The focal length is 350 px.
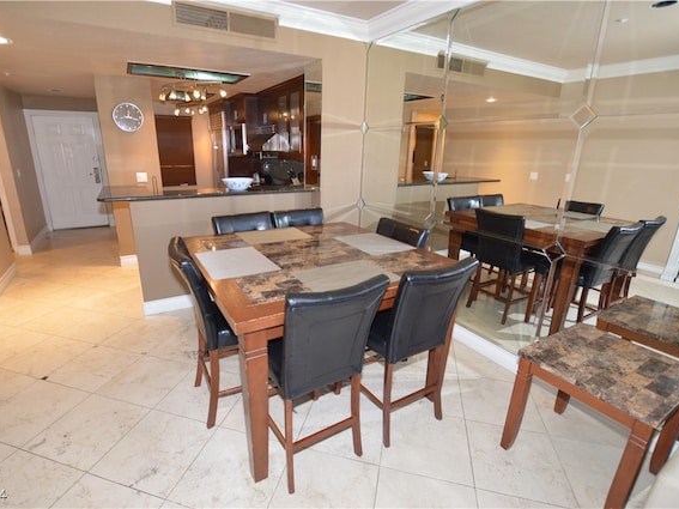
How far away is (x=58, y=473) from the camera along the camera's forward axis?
1.57 m

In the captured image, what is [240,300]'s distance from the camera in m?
1.47

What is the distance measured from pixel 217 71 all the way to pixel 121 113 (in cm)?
128

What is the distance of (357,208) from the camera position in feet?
13.1

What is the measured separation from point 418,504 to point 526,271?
201 cm

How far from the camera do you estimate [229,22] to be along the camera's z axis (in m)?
2.66

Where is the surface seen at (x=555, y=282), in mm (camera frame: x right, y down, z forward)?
(1569, 201, 2616)

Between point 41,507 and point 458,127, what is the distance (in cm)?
355

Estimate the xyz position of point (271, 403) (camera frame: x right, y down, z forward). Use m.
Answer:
(-0.42, 0.91, 2.10)

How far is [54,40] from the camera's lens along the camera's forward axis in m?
2.54

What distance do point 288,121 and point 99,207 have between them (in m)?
4.32

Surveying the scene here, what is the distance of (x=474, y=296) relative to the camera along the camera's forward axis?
3357 millimetres

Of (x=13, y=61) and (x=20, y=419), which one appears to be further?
(x=13, y=61)

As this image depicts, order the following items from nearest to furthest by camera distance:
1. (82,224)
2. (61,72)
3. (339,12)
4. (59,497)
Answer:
(59,497) → (339,12) → (61,72) → (82,224)

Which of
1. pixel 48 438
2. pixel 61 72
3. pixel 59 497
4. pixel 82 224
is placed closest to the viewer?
pixel 59 497

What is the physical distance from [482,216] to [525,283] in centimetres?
99

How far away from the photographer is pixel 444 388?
7.63ft

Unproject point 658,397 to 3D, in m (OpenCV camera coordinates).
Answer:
(1.24, 0.56, 1.41)

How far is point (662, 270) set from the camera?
1.92 metres

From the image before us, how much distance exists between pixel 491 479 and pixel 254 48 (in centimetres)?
337

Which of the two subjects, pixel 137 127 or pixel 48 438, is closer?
pixel 48 438

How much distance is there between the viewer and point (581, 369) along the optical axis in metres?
1.57

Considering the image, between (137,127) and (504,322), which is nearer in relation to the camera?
(504,322)
